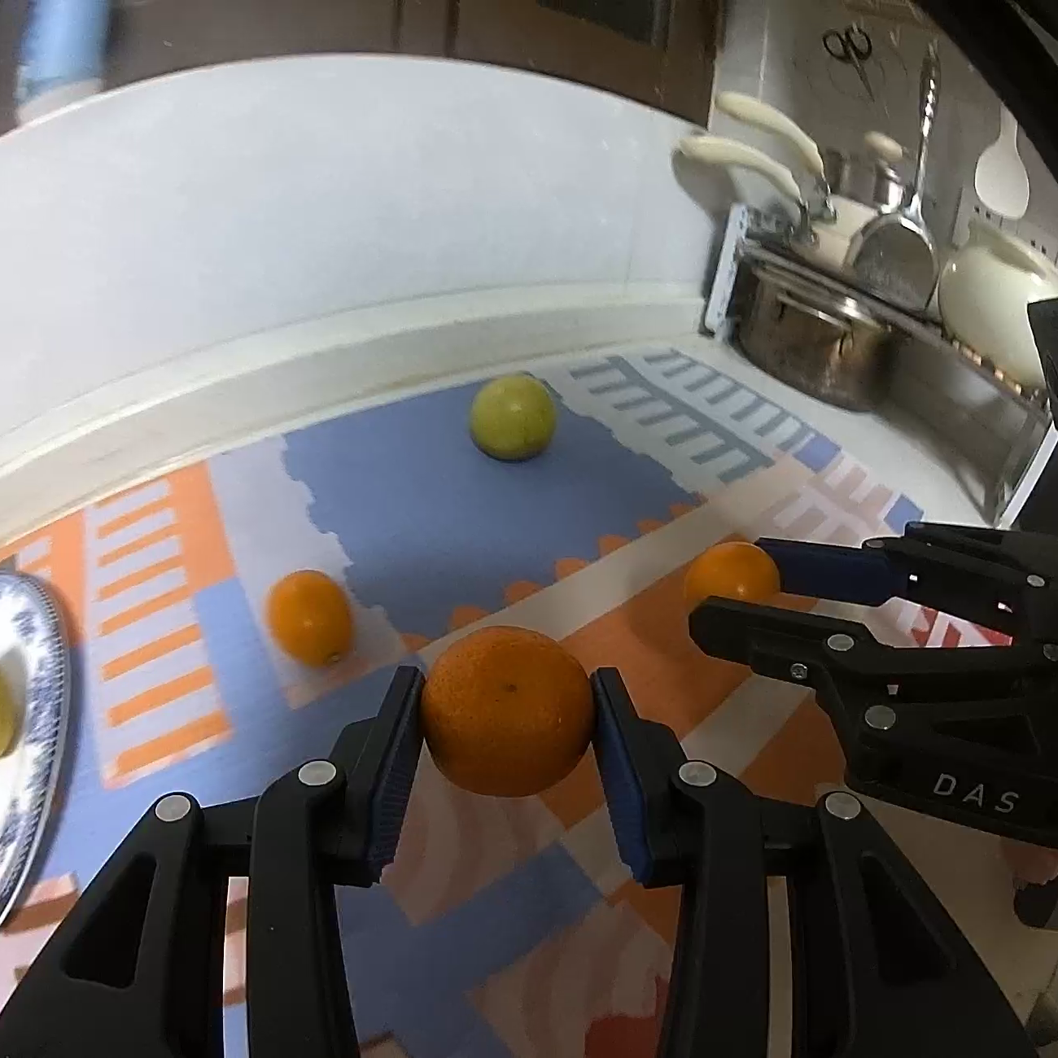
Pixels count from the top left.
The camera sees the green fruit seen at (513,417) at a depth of 25.9 cm.
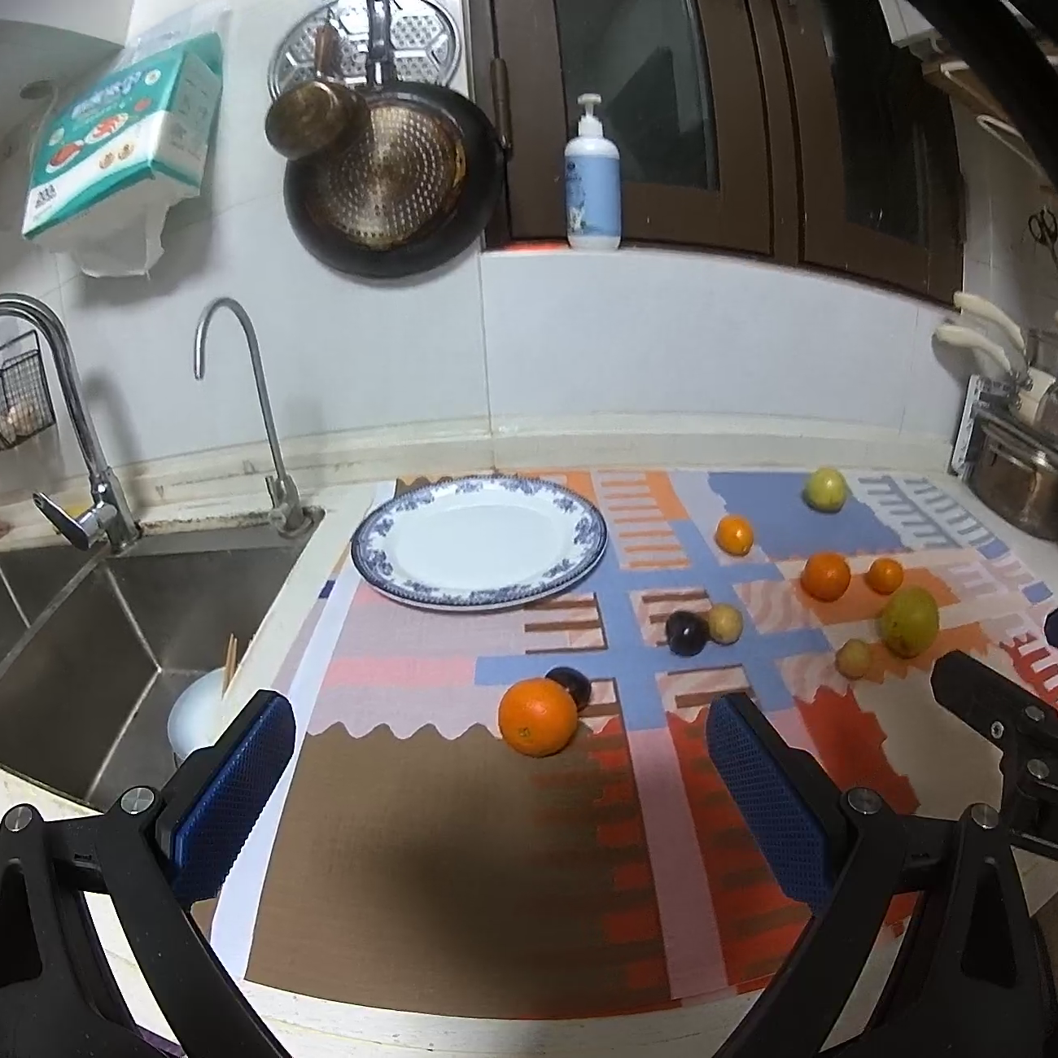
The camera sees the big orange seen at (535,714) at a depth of 23.5 cm.
